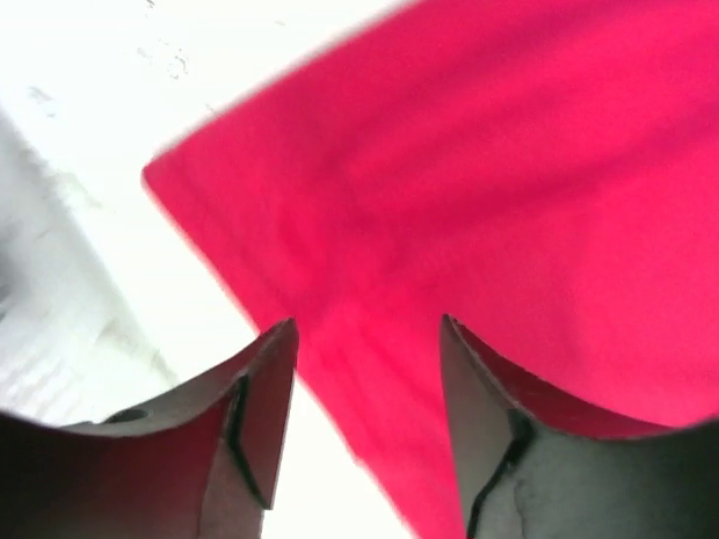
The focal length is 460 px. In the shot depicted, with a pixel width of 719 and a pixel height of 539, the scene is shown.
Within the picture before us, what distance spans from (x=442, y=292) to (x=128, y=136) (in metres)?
0.175

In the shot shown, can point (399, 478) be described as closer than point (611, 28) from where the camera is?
No

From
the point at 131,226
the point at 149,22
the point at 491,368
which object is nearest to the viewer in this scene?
the point at 491,368

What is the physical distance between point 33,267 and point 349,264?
18.0cm

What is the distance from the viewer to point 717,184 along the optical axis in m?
0.198

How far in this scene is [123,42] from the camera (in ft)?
0.696

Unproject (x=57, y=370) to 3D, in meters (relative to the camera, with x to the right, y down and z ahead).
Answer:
(-0.163, 0.054, 0.247)

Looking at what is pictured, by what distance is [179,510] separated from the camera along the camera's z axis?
0.063m

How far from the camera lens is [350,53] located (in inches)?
7.86

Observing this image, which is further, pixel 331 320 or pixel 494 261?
pixel 331 320

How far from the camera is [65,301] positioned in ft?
0.863

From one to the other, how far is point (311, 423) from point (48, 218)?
18.5 centimetres

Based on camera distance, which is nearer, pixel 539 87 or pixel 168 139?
pixel 539 87

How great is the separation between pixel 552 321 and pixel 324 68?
16.5 centimetres

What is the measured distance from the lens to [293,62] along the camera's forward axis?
0.205 meters

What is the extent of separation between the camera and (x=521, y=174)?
0.206m

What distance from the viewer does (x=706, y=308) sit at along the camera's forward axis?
0.712ft

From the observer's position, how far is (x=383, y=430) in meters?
0.266

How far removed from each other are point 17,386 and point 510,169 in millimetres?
252

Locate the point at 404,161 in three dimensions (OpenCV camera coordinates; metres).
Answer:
(0.021, -0.050, 0.210)

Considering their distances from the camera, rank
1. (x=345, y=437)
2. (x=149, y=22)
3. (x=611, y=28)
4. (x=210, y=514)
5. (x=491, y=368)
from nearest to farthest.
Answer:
(x=210, y=514), (x=491, y=368), (x=611, y=28), (x=149, y=22), (x=345, y=437)

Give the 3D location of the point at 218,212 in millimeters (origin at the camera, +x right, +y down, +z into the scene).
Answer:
(-71, -29, 230)

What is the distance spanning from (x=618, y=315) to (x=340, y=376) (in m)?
0.149
